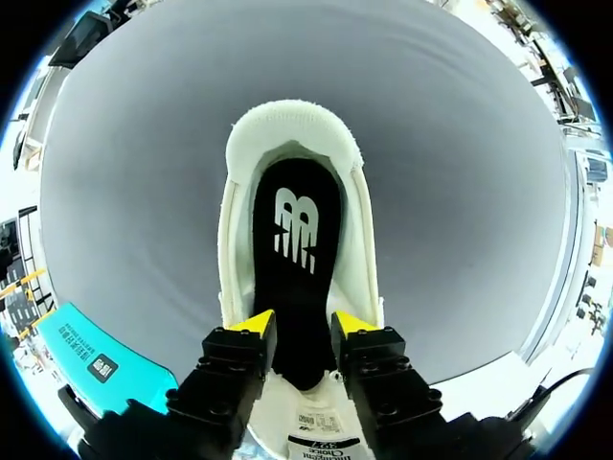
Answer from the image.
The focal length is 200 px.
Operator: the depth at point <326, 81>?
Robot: About 14.8 cm.
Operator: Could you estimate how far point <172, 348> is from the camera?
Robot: About 21.1 cm.
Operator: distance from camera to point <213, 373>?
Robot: About 5.9 cm.
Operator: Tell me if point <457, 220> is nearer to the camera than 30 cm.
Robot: Yes.
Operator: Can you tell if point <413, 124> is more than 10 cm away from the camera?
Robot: Yes.
